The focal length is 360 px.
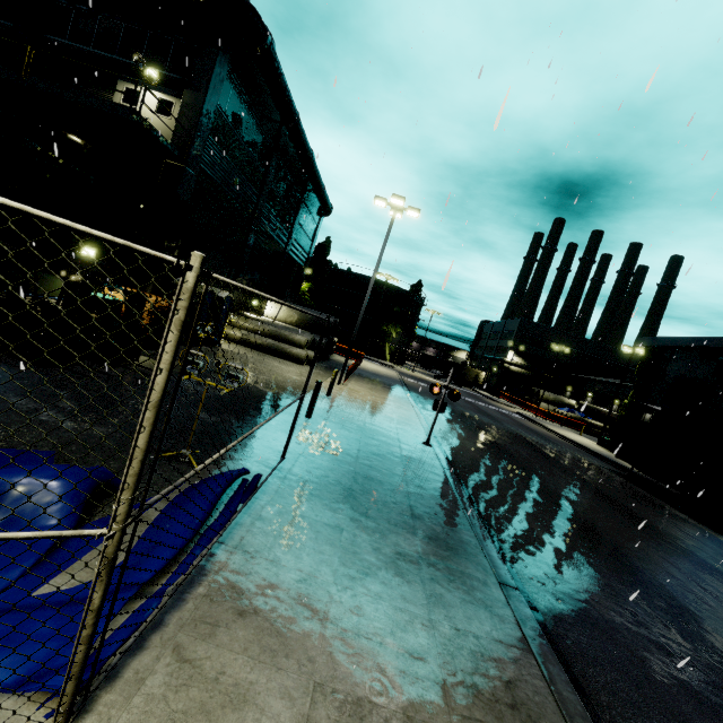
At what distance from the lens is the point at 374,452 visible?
32.6 ft

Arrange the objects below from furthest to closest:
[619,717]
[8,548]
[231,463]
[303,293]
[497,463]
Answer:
[303,293]
[497,463]
[231,463]
[619,717]
[8,548]

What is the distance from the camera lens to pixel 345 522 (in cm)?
583

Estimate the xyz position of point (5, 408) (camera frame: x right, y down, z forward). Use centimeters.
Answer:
(-607, 80, 616)

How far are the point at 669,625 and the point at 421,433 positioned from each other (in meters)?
8.64

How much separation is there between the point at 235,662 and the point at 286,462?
4.37 meters

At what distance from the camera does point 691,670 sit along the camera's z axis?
5434 millimetres

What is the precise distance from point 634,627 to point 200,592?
7004 millimetres

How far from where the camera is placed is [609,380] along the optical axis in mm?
55219

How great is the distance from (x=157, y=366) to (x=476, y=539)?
263 inches

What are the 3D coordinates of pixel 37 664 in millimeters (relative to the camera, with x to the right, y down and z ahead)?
(-2268, 2126, 2533)

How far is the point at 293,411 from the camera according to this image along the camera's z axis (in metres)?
11.3

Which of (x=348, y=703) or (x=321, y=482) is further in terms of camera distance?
(x=321, y=482)

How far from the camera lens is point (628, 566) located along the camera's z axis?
28.1 feet

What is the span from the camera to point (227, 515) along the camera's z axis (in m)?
4.93

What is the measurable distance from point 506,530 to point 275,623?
6.48m

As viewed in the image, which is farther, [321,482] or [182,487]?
[321,482]

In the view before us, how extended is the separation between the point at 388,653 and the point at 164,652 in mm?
2077

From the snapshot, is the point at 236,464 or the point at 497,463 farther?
the point at 497,463

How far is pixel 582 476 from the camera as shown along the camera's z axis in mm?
17969

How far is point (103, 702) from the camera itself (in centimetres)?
249

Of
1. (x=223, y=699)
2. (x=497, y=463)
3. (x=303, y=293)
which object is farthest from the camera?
(x=303, y=293)

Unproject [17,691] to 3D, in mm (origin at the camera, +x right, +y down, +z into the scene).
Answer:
(-2227, 2139, 2340)
